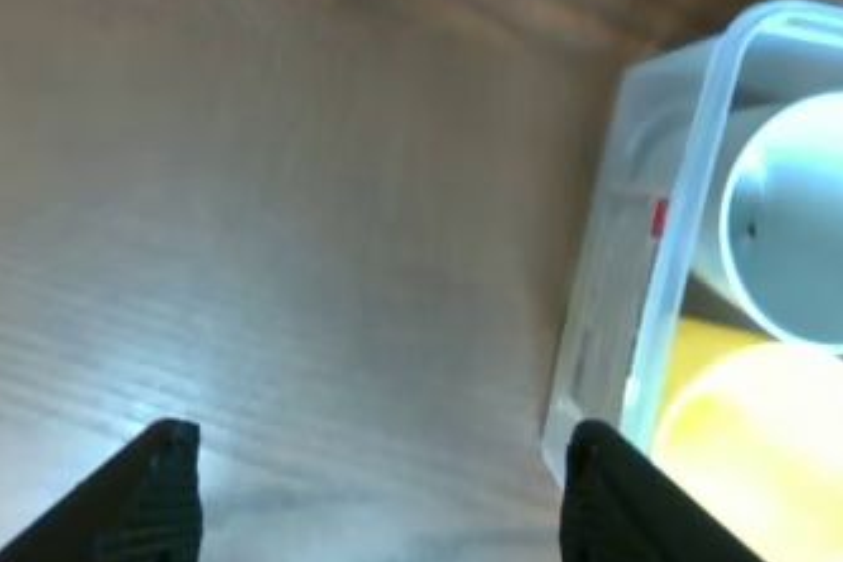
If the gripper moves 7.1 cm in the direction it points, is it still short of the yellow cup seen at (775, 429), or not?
yes
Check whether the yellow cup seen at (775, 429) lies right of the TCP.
yes
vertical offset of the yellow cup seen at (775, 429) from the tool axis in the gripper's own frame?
down 12.1 cm
